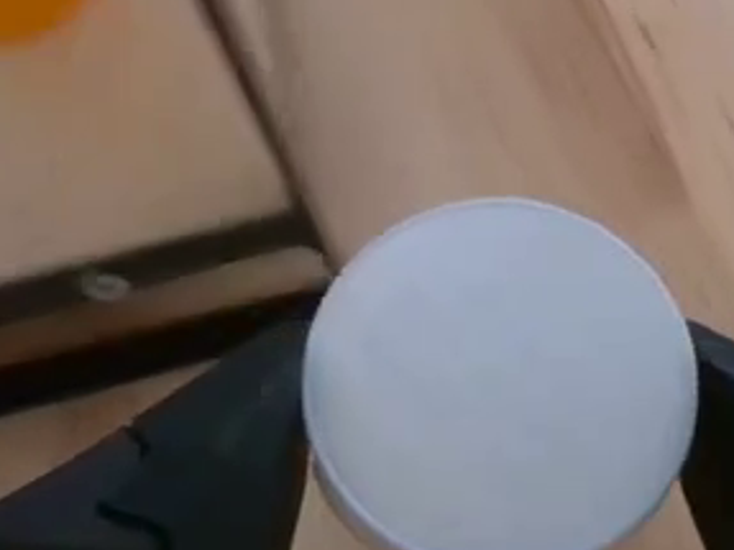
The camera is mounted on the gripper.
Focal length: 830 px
Q: How much farther away does pixel x=405, y=113 sit than the white-capped medicine bottle near x=497, y=382?
A: 18 cm
B: 10 cm
C: 64 cm
D: 34 cm
A: B: 10 cm
Q: Please report the distance between the lens and pixel x=418, y=425.
A: 16 cm
B: 9 cm
A: B: 9 cm
Q: Tell me the distance from the viewpoint to pixel x=597, y=410.
A: 4 cm
B: 1 cm
C: 9 cm
D: 2 cm
A: C: 9 cm
Q: between pixel x=538, y=223 and pixel x=328, y=129 which is further from camera
A: pixel x=328, y=129
B: pixel x=538, y=223
A: A: pixel x=328, y=129
